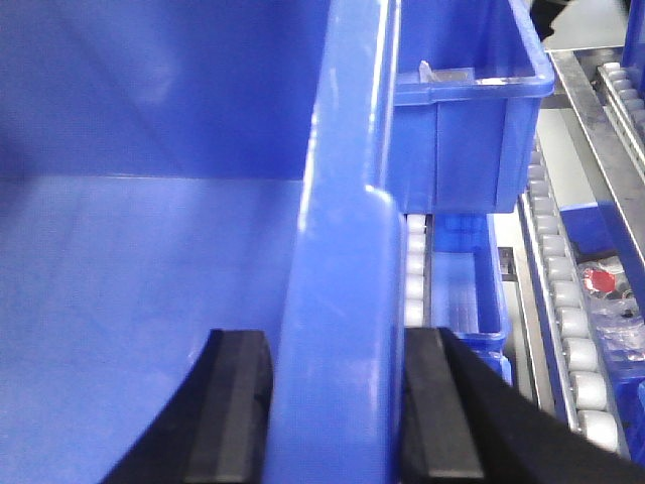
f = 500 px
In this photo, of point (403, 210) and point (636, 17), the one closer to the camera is point (403, 210).
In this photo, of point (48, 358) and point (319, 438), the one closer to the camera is point (319, 438).
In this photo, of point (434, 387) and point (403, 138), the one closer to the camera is point (434, 387).
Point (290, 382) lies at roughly 8.7 centimetres from the camera.
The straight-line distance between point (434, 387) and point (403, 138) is 42.9 centimetres.
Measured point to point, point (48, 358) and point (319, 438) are 25.9 centimetres apart.
